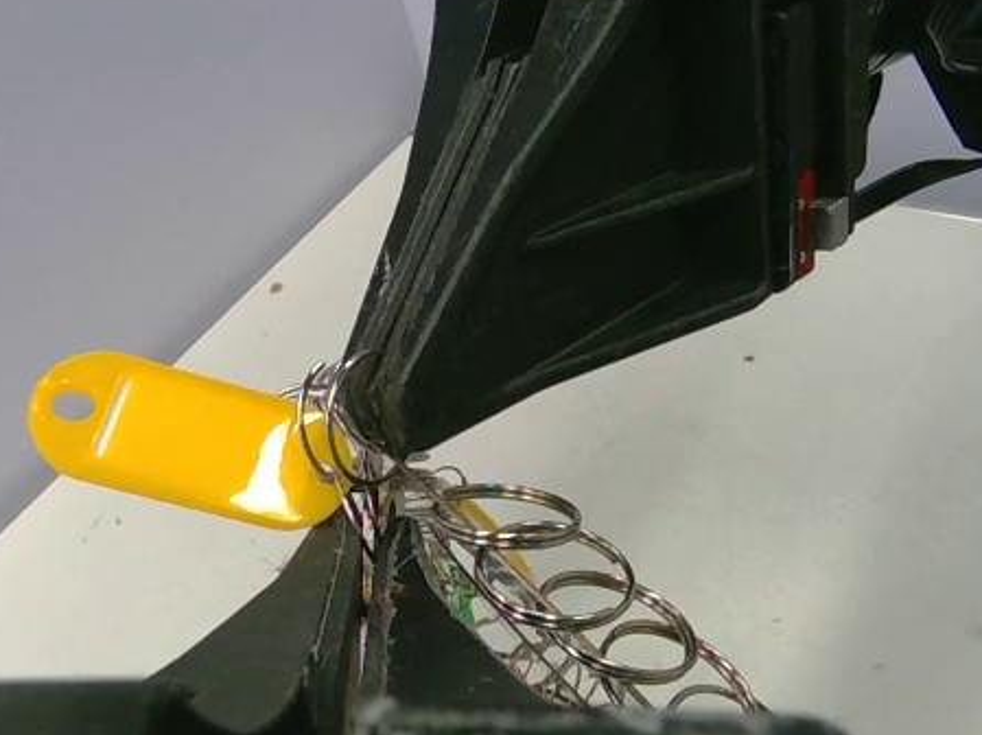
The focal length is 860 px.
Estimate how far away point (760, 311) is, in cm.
63.2
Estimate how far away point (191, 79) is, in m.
0.724
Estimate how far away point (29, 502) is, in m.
0.727
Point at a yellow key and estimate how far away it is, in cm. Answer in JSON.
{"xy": [125, 423], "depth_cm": 13.2}
